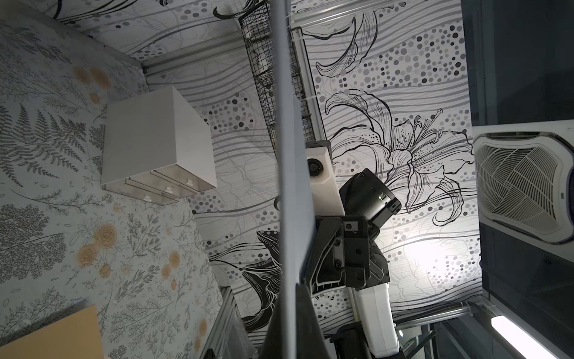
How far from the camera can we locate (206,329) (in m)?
0.557

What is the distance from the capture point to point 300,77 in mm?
598

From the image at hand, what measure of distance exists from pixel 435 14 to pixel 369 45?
204 millimetres

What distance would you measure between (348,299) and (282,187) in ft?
2.853

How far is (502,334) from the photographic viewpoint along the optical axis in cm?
64.1

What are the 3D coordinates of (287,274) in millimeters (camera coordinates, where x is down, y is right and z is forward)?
(33, -1, 75)

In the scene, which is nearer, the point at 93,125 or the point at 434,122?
the point at 93,125

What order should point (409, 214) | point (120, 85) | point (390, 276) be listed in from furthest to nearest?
point (390, 276) > point (409, 214) > point (120, 85)

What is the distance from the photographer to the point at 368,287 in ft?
1.031

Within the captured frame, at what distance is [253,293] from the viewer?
763 mm

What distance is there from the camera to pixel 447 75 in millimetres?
621

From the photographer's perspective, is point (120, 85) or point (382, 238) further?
point (382, 238)

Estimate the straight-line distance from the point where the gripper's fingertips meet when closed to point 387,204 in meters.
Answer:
0.234

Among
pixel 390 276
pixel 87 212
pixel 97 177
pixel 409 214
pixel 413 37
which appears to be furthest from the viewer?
pixel 390 276

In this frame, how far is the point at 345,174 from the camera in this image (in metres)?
0.677

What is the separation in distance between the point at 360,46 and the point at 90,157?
0.708 metres

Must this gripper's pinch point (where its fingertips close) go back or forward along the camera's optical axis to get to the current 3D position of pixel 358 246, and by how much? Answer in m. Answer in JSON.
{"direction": "forward", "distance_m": 0.118}

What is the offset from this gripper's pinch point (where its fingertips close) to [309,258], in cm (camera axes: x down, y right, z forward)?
(1.3, 1.6, 8.0)

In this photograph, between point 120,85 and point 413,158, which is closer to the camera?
point 120,85

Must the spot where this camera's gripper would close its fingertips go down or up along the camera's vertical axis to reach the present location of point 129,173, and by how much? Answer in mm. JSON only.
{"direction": "up", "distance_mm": 62}

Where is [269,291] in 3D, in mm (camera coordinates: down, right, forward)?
(390, -78, 760)

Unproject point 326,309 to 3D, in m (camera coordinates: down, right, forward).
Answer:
(0.478, 0.141, 0.798)

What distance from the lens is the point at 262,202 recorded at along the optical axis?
700 millimetres

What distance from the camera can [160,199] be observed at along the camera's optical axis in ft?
1.491

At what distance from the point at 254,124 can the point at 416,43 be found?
1.783 feet

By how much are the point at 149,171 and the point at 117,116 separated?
5.78 inches

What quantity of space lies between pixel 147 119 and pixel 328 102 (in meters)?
0.480
